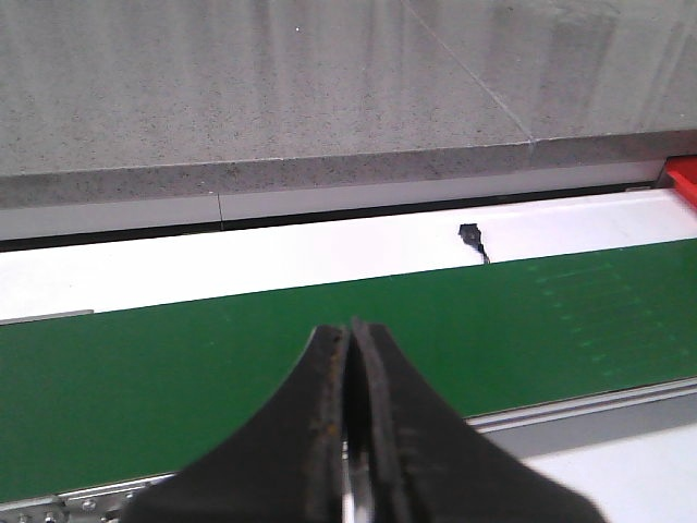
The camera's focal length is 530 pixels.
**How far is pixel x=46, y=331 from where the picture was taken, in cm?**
Looks like 41.6 cm.

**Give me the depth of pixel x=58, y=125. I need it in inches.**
Maybe 24.2 in.

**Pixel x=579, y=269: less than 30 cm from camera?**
No.

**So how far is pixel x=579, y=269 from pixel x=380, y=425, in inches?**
Close to 18.2 in.

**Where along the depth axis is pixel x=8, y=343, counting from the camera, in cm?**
That's 40.6 cm.

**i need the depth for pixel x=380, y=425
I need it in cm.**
Looks like 7.9 cm.

